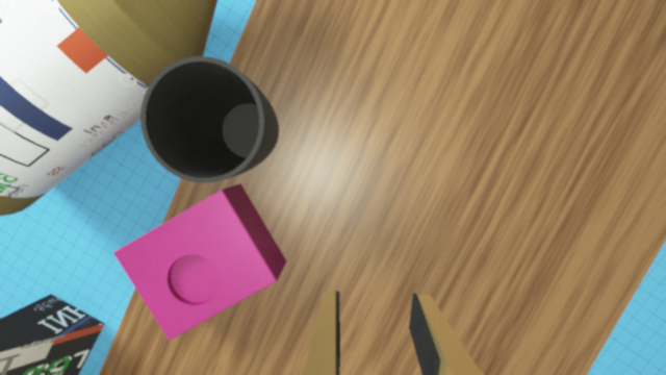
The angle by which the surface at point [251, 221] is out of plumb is 0 deg.
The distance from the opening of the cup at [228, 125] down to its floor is 0.065 meters.
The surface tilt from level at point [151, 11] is 48 deg.
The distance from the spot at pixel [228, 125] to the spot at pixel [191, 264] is 0.076 meters.
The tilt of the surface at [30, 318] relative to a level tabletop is 90 deg.
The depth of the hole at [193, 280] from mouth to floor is 0.004 meters.
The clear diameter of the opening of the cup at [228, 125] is 0.042 meters.
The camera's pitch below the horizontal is 84 deg.
